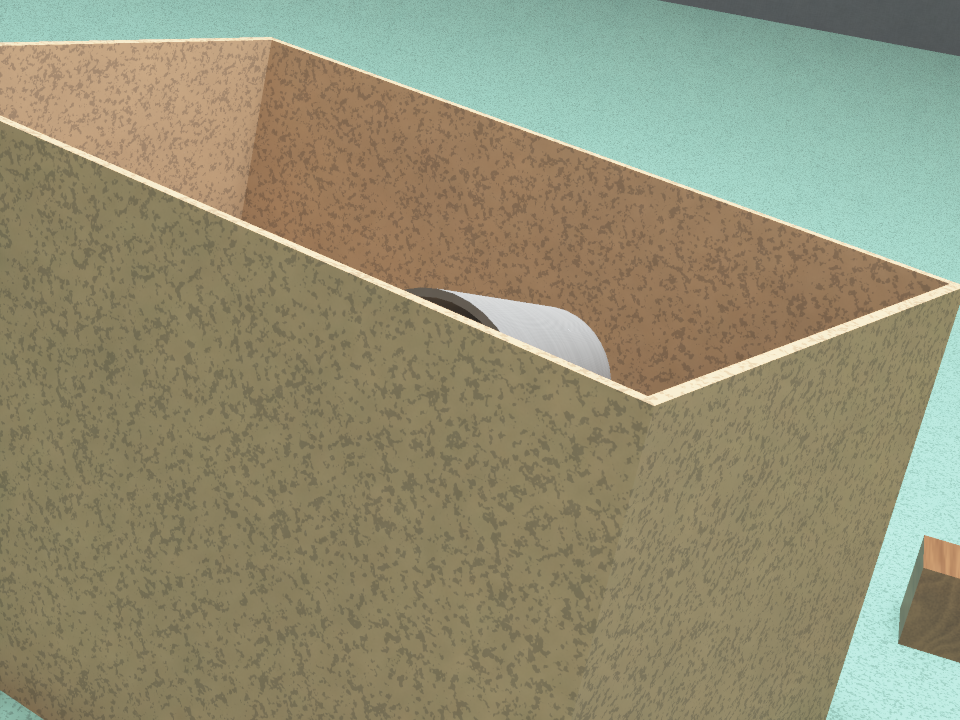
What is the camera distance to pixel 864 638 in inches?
34.78

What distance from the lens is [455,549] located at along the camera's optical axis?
537 millimetres

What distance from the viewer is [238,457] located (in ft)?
1.915

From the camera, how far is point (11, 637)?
66.9cm

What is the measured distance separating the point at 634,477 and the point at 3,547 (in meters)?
0.284

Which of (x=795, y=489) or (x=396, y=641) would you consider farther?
(x=795, y=489)

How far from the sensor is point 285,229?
892 mm

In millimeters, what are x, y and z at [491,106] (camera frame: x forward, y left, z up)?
(1957, -13, 287)

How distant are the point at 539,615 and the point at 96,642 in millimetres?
201

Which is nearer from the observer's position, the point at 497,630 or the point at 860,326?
the point at 497,630

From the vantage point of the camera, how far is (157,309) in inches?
23.39

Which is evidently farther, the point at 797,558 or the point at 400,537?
the point at 797,558

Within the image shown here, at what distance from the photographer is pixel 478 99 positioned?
6.493ft

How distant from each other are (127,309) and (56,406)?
56 millimetres

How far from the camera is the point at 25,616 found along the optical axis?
2.171 feet

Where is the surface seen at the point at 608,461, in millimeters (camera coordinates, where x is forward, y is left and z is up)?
(500, -37, -29)

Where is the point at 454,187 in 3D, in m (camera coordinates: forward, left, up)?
(0.827, 0.012, 0.083)

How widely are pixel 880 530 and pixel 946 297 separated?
0.353 feet

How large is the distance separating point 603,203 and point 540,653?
305 millimetres

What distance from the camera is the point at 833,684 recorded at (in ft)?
2.478

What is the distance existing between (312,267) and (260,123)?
356mm
